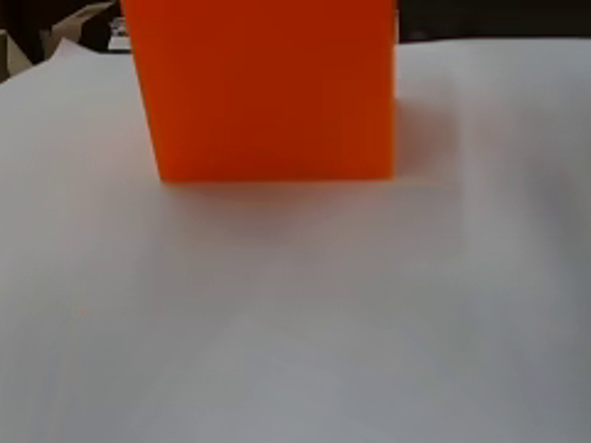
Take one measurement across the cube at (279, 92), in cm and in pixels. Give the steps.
Real size ≈ 5.3 cm
Edges: (141, 92), (395, 92)
Apparent size = 395 - 141 = 254 px
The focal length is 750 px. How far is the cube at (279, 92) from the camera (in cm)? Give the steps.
Depth = focal length · real size / apparent size = 750 · 5.3 / 254 = 15.6 cm
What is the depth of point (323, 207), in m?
0.159
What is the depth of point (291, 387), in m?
0.114
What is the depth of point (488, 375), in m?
0.114
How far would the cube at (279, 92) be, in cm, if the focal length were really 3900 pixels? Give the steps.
Depth = focal length · real size / apparent size = 3900 · 5.3 / 254 = 81.4 cm
